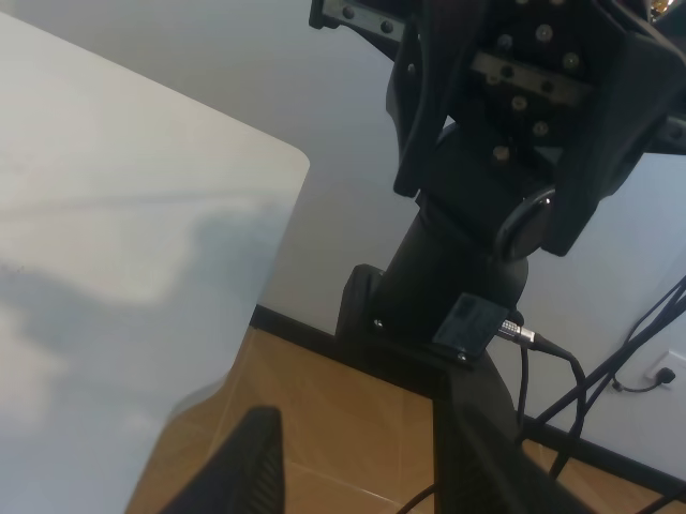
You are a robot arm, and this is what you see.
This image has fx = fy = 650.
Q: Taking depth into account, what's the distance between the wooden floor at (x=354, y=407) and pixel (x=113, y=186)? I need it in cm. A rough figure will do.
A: 112 cm
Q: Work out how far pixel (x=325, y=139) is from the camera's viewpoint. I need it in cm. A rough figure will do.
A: 117 cm
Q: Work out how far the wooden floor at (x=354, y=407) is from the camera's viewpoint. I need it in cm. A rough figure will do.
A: 154 cm
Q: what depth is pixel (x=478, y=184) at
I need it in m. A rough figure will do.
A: 0.38 m
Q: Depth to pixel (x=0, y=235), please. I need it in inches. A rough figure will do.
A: 17 in
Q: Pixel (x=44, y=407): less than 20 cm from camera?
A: no
